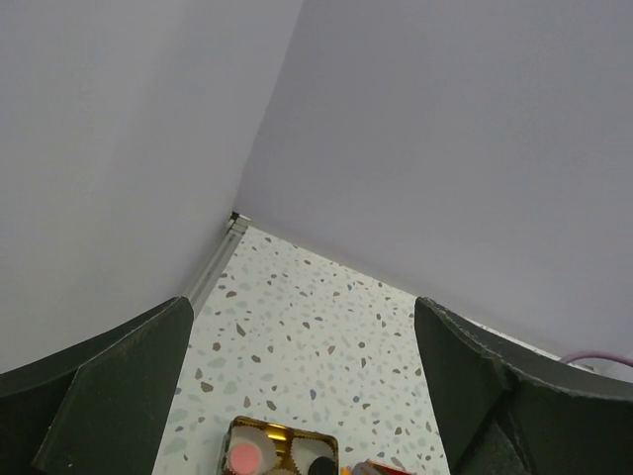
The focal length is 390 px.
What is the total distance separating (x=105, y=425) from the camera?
0.087m

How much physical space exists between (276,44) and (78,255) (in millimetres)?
523

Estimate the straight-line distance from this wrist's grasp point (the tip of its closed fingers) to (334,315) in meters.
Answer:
0.750

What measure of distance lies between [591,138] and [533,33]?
10.08 inches

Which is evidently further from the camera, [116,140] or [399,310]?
[399,310]

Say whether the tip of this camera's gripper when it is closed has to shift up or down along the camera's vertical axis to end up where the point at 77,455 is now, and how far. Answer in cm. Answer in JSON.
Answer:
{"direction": "down", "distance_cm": 1.9}

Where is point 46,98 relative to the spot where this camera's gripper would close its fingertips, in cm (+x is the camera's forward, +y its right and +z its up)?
(8.6, -16.1, 11.2)

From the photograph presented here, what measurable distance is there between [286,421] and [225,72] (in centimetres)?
54.8

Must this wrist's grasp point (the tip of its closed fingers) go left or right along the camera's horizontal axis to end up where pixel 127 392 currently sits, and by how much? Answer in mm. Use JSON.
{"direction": "left", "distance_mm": 41}

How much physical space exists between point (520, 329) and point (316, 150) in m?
0.780

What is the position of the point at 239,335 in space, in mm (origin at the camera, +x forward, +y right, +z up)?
(739, -159, -183)

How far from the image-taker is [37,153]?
0.801ft

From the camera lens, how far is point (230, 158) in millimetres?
758

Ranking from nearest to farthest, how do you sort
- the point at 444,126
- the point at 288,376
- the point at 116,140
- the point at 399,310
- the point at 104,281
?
the point at 116,140, the point at 104,281, the point at 288,376, the point at 444,126, the point at 399,310

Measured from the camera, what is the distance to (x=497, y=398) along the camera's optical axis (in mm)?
82

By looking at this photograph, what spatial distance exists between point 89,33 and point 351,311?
0.764 m

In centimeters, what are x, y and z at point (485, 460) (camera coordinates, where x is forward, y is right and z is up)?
(8.8, 3.8, -5.1)

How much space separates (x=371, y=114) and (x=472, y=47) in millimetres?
230

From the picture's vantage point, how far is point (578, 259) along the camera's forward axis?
0.957m

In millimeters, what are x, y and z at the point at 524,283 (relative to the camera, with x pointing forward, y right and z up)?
(1022, 539, -114)

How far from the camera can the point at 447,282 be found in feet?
3.464

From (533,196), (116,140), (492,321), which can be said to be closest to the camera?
(116,140)

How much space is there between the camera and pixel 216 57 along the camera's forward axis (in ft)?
1.492

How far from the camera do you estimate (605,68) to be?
0.718 metres

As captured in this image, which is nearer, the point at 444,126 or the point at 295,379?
the point at 295,379

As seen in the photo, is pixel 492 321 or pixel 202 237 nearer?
pixel 202 237

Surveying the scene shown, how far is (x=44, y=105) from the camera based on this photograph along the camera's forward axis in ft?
0.766
